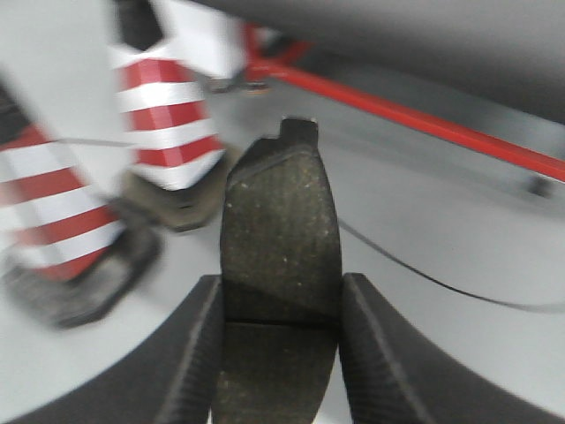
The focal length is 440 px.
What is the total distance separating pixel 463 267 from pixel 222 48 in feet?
3.65

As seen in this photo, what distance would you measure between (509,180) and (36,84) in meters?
1.90

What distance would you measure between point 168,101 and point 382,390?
1164 mm

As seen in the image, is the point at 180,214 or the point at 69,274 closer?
the point at 69,274

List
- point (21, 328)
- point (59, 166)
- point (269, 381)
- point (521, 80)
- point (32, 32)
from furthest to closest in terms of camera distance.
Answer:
point (32, 32) > point (21, 328) > point (59, 166) > point (521, 80) > point (269, 381)

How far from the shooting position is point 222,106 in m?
1.79

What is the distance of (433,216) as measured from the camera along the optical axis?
1371mm

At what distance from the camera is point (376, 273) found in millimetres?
1257

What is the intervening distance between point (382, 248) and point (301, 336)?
121.9cm

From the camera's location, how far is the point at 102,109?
175.2 centimetres

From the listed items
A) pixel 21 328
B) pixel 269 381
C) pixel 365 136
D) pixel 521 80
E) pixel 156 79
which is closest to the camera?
pixel 269 381

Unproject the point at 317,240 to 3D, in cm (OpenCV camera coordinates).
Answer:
(1.0, 1.2, 12.5)

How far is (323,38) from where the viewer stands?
643 millimetres

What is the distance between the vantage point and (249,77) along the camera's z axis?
1.79 meters

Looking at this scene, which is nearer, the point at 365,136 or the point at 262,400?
the point at 262,400

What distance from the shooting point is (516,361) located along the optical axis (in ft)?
3.54

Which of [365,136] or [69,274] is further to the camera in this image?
[365,136]

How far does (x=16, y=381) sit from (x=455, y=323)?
3.783 ft

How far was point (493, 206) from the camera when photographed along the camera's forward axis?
1.38 meters

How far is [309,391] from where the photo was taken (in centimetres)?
13.3

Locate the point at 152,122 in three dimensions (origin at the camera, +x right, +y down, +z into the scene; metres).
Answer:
(-0.348, -0.206, 1.177)

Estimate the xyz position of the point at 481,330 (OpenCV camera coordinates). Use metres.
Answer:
(0.514, 0.340, 1.134)

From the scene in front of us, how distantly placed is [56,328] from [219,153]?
69.9 cm
